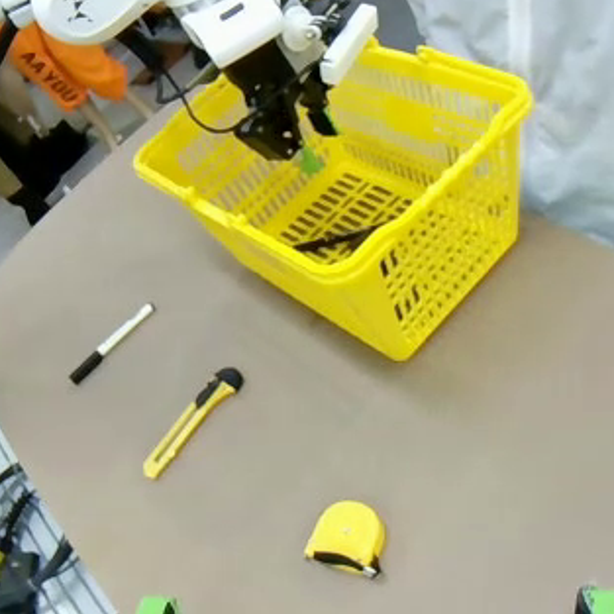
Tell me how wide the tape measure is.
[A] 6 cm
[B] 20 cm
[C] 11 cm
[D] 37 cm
[A]
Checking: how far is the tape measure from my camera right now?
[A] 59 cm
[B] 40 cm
[A]
